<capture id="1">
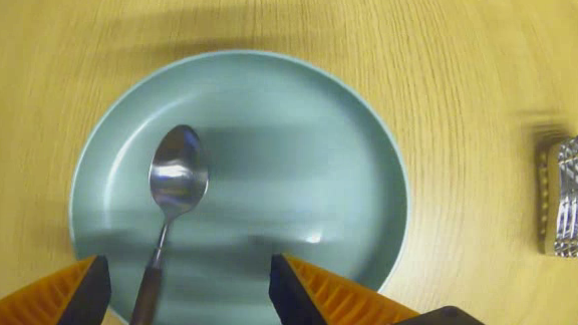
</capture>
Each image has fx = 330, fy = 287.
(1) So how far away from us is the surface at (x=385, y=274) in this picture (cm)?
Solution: 17.0
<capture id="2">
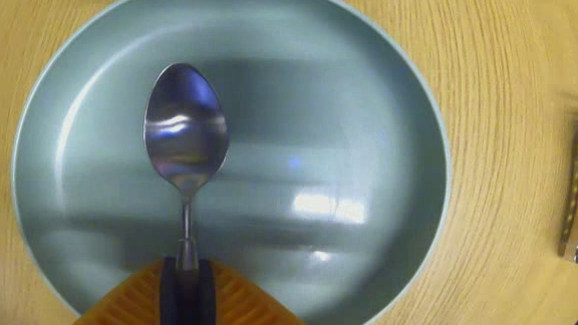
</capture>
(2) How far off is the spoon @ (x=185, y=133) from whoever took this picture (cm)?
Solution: 13.8
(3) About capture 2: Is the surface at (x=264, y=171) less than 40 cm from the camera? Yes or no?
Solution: Yes.
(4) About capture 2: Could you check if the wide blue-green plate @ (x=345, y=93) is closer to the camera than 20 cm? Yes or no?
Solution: Yes.
